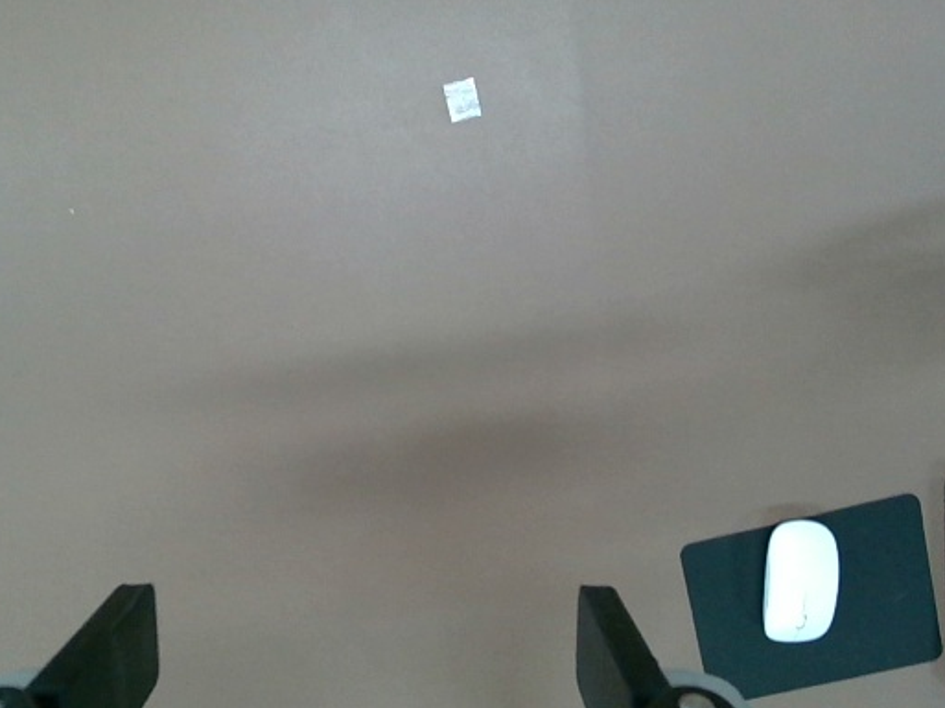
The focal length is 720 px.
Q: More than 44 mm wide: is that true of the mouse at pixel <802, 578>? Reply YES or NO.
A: YES.
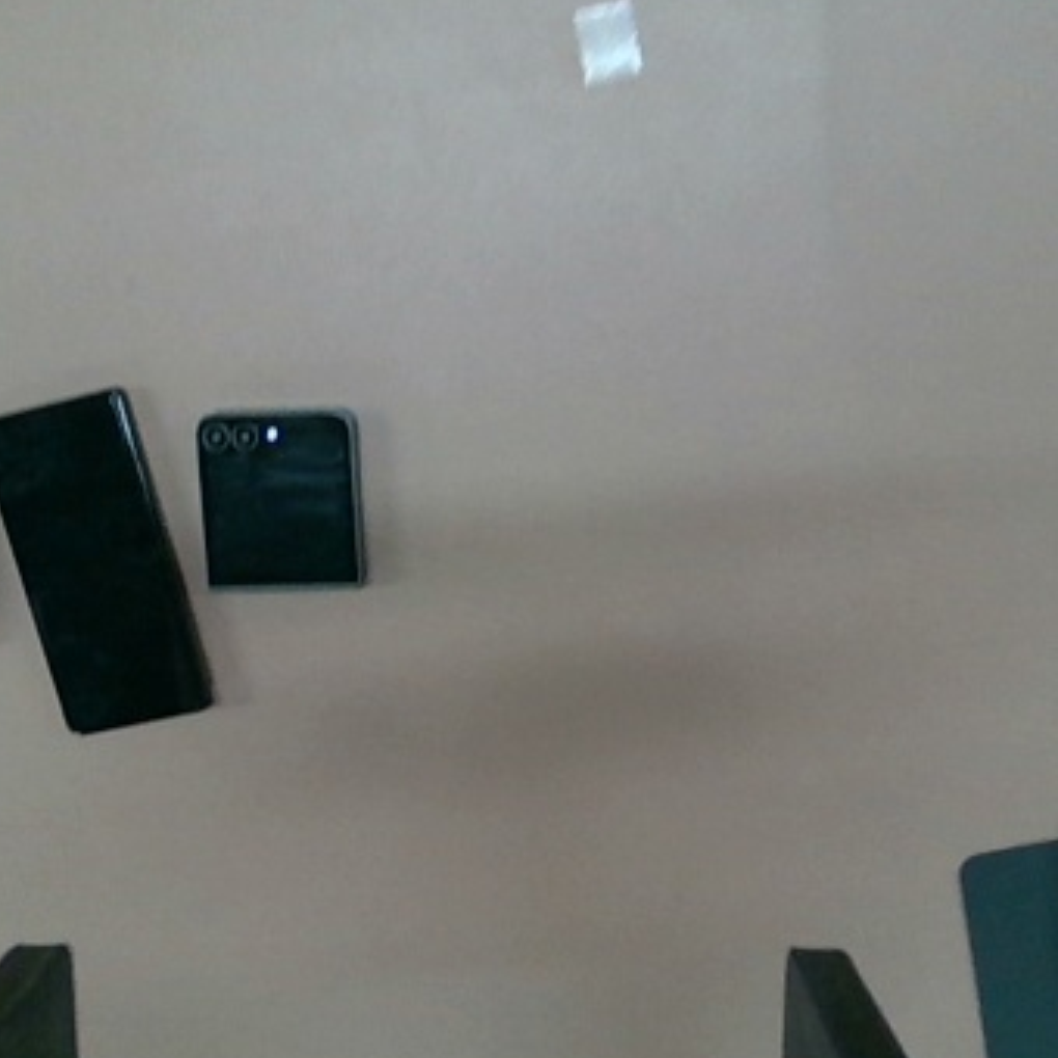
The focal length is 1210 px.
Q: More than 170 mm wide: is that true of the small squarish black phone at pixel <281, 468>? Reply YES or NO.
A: NO.
